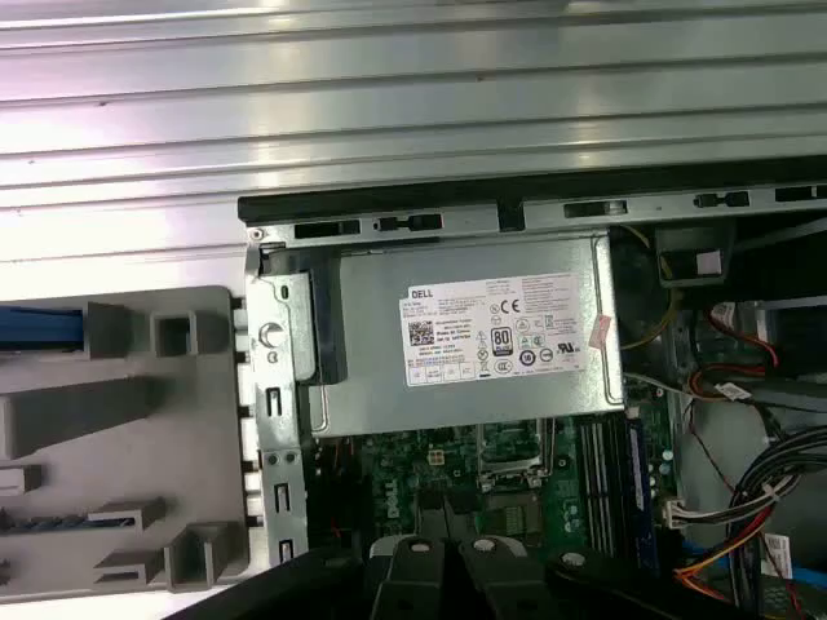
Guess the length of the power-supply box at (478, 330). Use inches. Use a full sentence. At full length, the power-supply box at (478, 330) measures close to 4.6 inches.
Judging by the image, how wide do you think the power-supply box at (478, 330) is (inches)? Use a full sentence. Measured across, the power-supply box at (478, 330) comes to 3.1 inches.
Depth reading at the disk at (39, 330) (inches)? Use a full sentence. The distance between the lens and the disk at (39, 330) is 11.5 inches.
